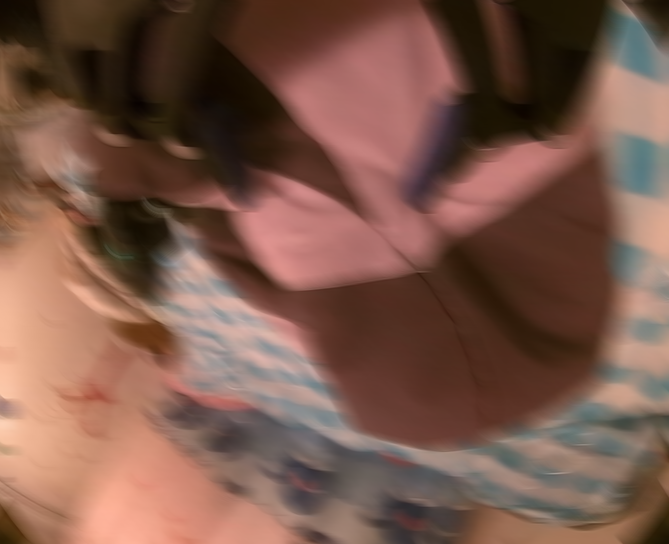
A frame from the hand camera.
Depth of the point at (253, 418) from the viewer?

110.7 centimeters

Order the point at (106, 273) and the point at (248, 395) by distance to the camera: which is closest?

the point at (106, 273)

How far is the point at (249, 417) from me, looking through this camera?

111.8 centimeters

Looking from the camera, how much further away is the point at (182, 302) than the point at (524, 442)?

42.7 centimeters

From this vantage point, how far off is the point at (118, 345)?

124.7 centimeters

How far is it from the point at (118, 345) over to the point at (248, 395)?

106.8 centimeters

